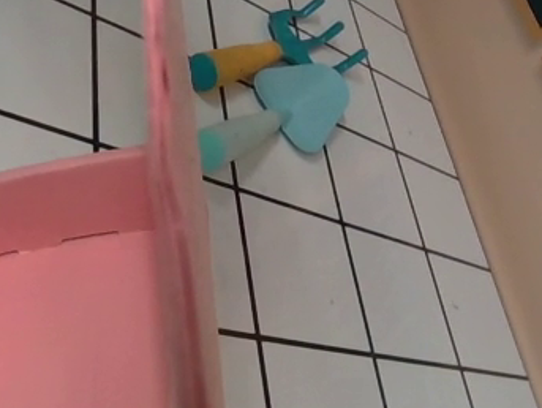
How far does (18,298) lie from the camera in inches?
9.40

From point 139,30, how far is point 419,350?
29.3 cm

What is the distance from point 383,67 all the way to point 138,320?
1.585 ft

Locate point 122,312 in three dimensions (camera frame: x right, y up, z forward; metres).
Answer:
(-0.057, -0.041, 0.232)

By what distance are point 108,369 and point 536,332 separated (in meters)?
0.473

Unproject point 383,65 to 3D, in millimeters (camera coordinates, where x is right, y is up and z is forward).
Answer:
(111, 138, 651)

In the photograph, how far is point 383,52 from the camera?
666 mm

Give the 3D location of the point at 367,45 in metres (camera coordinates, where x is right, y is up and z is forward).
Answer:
(0.095, 0.159, 0.650)

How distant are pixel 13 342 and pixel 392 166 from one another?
0.398 meters

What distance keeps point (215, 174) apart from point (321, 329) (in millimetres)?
117

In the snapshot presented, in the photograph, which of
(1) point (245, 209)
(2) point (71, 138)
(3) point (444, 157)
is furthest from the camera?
(3) point (444, 157)

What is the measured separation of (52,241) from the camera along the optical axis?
0.251 m

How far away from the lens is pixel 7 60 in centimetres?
32.1

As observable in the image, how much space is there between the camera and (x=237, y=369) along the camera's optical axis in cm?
32.9

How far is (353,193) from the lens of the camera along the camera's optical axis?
1.618 ft

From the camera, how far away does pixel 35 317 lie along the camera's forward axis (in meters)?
0.233

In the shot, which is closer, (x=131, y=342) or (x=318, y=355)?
(x=131, y=342)

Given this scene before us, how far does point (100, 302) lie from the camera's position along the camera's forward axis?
0.235 m

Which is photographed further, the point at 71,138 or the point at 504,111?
the point at 504,111

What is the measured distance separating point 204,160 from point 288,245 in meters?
0.089

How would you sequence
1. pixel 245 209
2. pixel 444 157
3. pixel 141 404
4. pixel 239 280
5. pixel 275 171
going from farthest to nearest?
pixel 444 157
pixel 275 171
pixel 245 209
pixel 239 280
pixel 141 404

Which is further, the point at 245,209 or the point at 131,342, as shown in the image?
the point at 245,209

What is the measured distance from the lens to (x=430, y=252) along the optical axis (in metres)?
0.532
